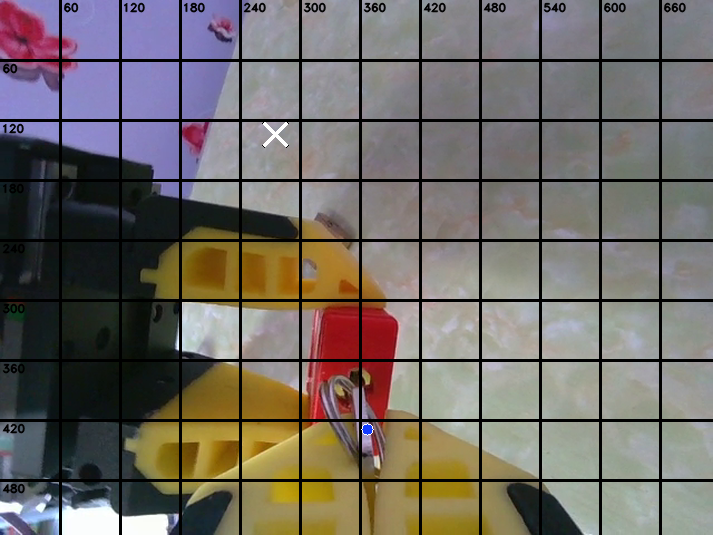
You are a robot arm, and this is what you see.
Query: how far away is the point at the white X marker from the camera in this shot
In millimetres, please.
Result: approx. 496 mm
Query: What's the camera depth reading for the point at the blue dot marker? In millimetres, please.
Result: approx. 76 mm
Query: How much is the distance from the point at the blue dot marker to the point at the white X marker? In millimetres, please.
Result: approx. 467 mm
